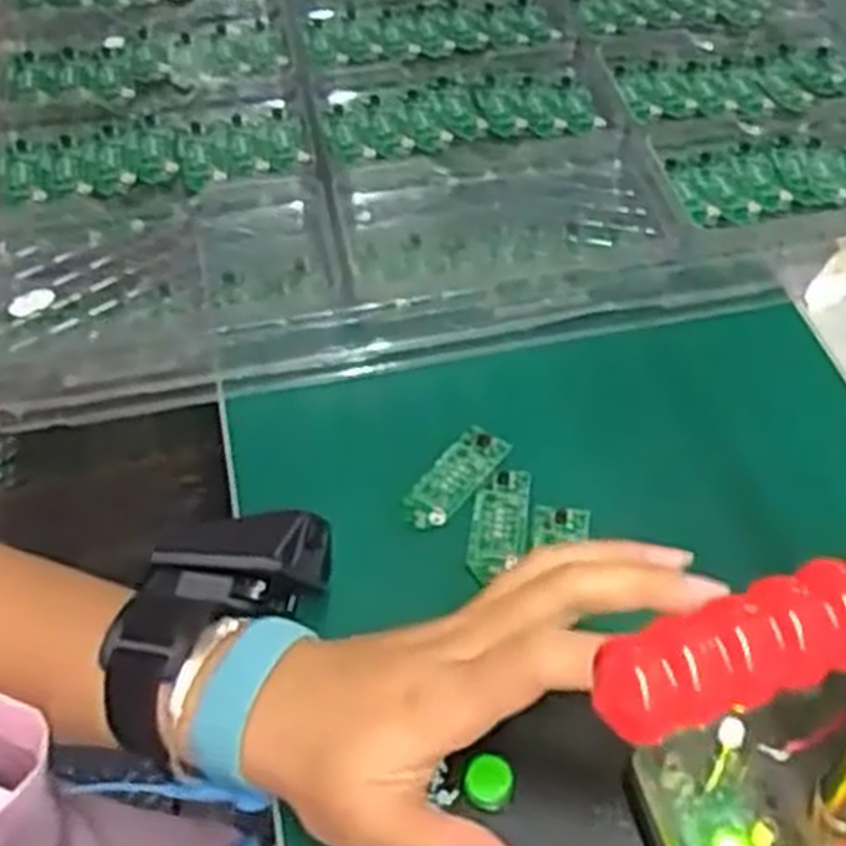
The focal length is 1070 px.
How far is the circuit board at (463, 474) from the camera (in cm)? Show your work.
Edge pixels: (496, 436), (411, 525)
Real size ~ 5.6 cm
Apparent size = sqrt((496 - 411)**2 + (525 - 436)**2) = 123 px
Distance = focal length * real size / apparent size = 1070 * 5.6 / 123 = 48.7 cm
